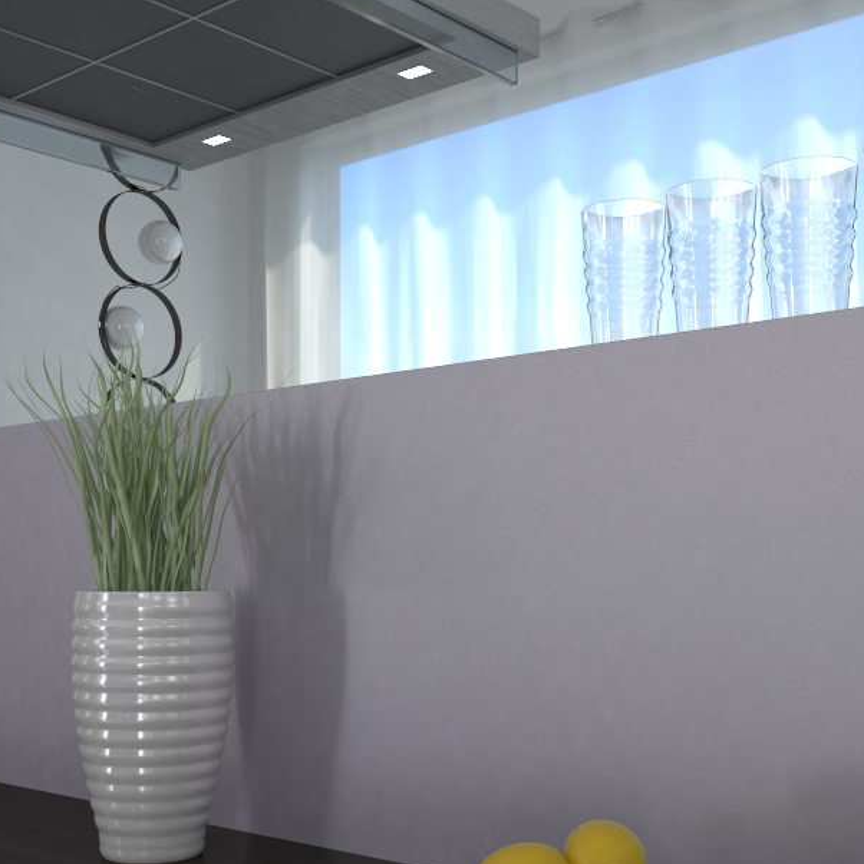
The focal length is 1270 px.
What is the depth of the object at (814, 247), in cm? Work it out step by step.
Edge pixels: (806, 157), (806, 314)
Physical size ≈ 11.8 cm
Size in pixels = 314 − 157 = 157 px
Distance from the camera = focal length × physical size / size in pixels = 1270 × 11.8 / 157 = 95.5 cm
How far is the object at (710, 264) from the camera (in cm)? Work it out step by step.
Edge pixels: (709, 178), (720, 325)
Physical size ≈ 11.8 cm
Size in pixels = √((720 − 709)² + (325 − 178)²) = 147 px
Distance from the camera = focal length × physical size / size in pixels = 1270 × 11.8 / 147 = 101.9 cm
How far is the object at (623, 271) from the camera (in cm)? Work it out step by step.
Edge pixels: (622, 199), (629, 338)
Physical size ≈ 11.7 cm
Size in pixels = √((629 − 622)² + (338 − 199)²) = 139 px
Distance from the camera = focal length × physical size / size in pixels = 1270 × 11.7 / 139 = 106.9 cm
